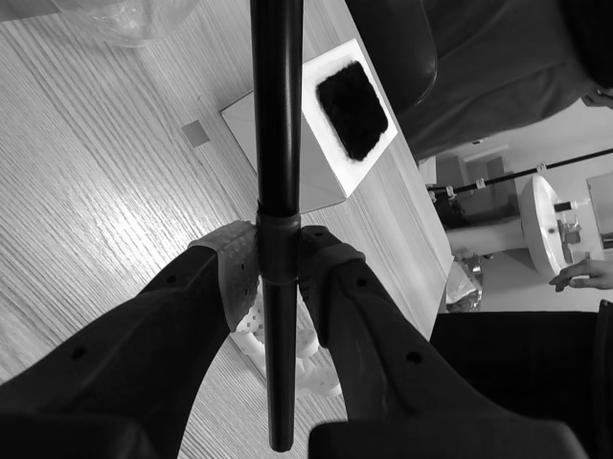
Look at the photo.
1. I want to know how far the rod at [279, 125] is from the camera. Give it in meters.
0.10
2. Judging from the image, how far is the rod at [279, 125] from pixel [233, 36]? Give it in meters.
0.31
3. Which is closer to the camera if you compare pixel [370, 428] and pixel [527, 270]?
pixel [370, 428]
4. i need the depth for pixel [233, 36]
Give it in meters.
0.36
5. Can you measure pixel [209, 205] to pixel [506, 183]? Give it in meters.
2.44
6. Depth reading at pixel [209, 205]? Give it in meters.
0.30
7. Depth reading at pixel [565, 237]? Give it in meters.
2.29
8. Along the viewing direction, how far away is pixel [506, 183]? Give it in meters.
2.35
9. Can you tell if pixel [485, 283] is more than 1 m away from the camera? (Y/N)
Y
